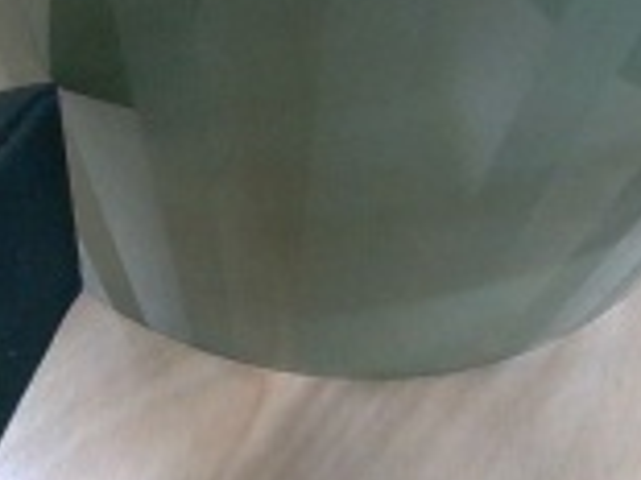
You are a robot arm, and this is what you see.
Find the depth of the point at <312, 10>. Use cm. 7.6 cm
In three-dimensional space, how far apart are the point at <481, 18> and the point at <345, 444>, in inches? 3.6 in
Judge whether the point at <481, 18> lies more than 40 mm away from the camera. yes
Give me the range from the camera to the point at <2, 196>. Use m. 0.081 m
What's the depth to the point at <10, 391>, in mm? 85 mm
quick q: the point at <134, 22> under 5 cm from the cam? no
